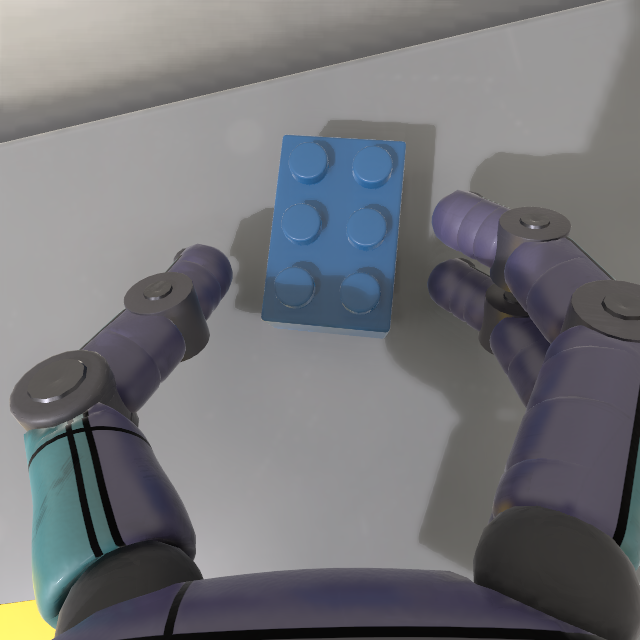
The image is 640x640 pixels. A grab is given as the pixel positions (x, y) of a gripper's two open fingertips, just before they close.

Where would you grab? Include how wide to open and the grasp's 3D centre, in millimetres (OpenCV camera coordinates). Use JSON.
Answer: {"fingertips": [[230, 235], [447, 252]], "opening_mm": 49, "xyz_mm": [4, -17, 104]}

